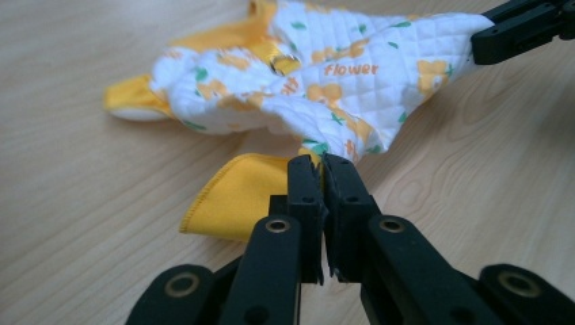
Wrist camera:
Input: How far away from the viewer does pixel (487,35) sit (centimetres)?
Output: 17.6 centimetres.
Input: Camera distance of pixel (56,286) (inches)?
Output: 5.9 inches.
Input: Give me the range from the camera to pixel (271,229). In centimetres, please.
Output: 7.2 centimetres.
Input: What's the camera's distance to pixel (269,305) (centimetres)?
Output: 5.0 centimetres.
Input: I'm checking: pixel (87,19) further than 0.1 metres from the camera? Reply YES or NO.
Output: YES.
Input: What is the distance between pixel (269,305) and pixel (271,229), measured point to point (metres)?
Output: 0.023 metres.
